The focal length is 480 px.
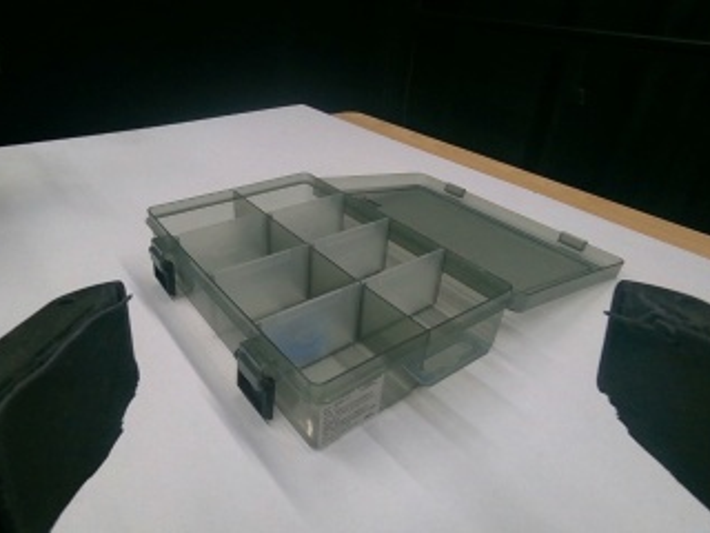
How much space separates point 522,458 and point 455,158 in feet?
1.468

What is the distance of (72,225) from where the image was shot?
1.199 ft

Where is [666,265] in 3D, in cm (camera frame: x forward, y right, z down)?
(37.5, 23.2, -0.1)

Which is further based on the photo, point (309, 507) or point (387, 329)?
point (387, 329)

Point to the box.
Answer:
(329,289)

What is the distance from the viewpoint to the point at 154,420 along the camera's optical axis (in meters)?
0.214

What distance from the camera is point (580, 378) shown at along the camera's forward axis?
26.3cm

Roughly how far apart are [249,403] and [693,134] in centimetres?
165.8

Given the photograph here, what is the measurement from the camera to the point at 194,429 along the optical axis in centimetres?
21.3

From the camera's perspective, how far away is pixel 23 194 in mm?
406

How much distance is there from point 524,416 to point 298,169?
0.340 m

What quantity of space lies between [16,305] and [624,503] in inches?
13.01

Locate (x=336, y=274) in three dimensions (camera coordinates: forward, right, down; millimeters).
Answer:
(269, -11, 4)

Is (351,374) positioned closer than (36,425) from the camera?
No

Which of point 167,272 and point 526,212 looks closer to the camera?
point 167,272

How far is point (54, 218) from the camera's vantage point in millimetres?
373

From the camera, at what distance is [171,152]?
0.520 meters

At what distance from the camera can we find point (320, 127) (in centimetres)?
62.7
